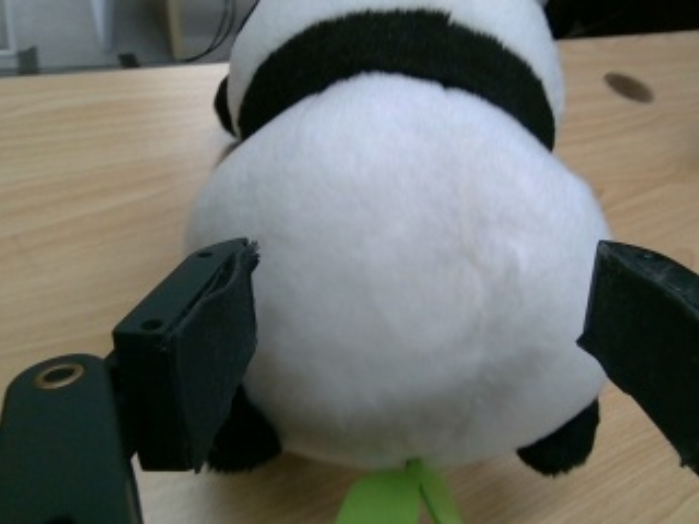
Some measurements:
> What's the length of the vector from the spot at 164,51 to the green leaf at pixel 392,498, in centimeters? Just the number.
163
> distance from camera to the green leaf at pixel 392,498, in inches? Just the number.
5
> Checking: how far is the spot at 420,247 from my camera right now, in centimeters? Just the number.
11
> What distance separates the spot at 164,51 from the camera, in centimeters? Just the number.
147
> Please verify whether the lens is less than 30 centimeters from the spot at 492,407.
Yes.
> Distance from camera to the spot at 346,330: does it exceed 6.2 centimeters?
Yes.
